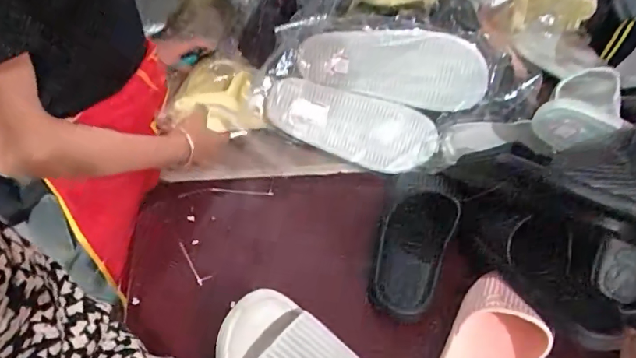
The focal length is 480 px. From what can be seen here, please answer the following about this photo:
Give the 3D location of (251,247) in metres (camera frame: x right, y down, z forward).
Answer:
(-0.095, 0.098, 0.680)

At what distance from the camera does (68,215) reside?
2.101 feet

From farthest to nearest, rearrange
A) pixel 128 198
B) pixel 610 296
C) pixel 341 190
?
pixel 341 190
pixel 128 198
pixel 610 296

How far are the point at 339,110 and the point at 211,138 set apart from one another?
0.212 m

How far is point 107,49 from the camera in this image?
0.534 m

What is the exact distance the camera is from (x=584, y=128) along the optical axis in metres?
0.696

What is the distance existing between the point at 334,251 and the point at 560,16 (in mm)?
723

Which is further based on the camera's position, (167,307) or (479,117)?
(479,117)

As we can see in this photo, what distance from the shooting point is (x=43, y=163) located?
0.494 m

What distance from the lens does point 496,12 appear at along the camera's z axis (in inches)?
38.21

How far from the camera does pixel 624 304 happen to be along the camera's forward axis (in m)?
0.599

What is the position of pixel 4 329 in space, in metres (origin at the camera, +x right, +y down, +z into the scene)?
(-0.159, 0.076, 0.241)

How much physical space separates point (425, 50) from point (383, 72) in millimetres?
75

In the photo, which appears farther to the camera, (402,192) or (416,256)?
(402,192)

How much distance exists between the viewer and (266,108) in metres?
0.744

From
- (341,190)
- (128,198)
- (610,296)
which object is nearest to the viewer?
(610,296)

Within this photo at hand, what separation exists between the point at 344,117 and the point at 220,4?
20.71 inches

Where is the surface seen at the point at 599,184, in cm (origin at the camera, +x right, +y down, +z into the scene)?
(31.0, 0.6, 52.6)

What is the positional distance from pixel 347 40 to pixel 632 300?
53.6cm

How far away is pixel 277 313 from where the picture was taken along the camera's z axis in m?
0.512

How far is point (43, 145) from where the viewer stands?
47.2 cm

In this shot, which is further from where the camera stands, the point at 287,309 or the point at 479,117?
the point at 479,117

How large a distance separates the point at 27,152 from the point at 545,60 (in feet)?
3.253
